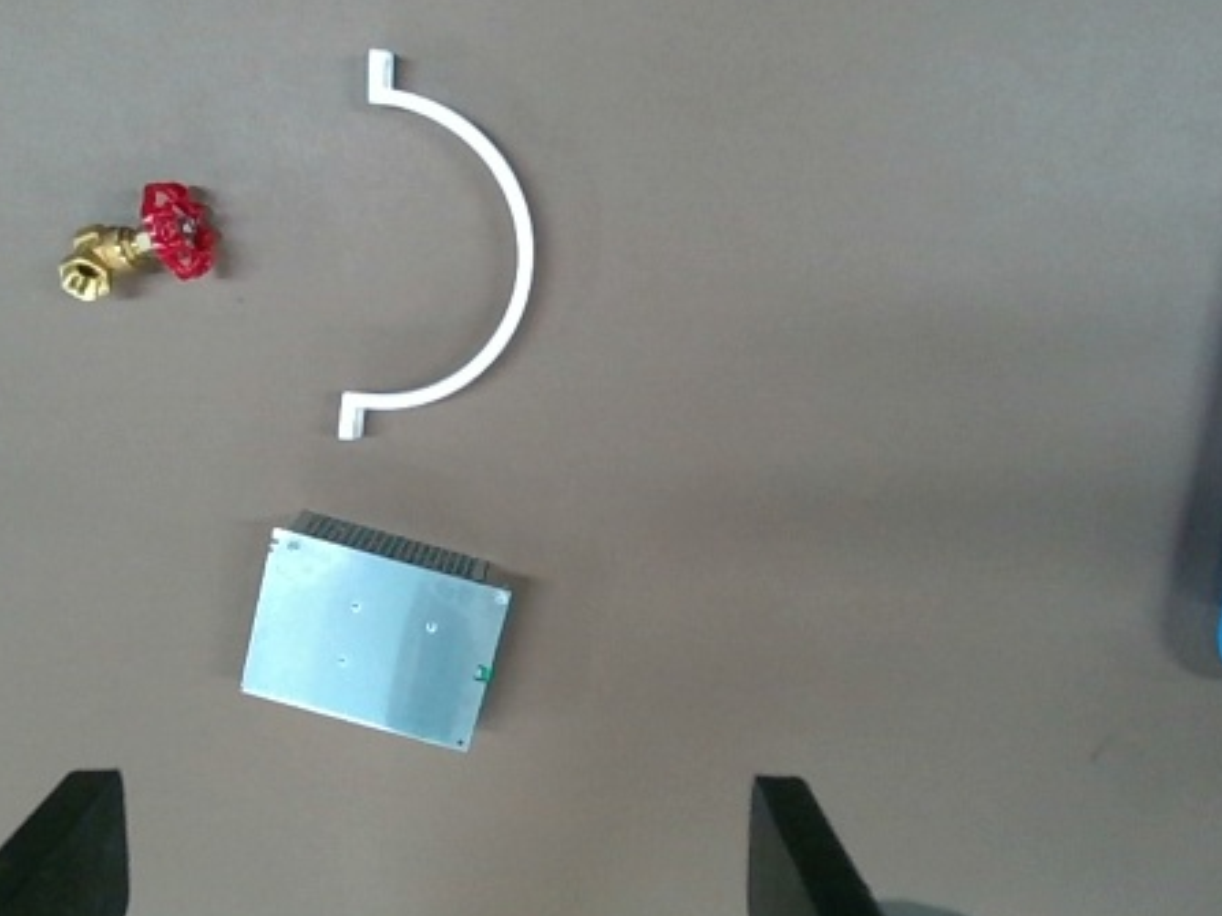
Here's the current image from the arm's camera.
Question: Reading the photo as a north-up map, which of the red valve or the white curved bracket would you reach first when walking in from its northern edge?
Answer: the white curved bracket

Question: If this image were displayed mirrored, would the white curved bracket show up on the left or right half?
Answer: right

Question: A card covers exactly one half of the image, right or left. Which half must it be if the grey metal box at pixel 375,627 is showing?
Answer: right

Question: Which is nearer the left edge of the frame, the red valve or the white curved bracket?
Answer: the red valve

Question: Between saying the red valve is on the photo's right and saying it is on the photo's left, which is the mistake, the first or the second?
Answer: the first

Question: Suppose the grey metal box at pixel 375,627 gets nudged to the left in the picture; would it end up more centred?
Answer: no

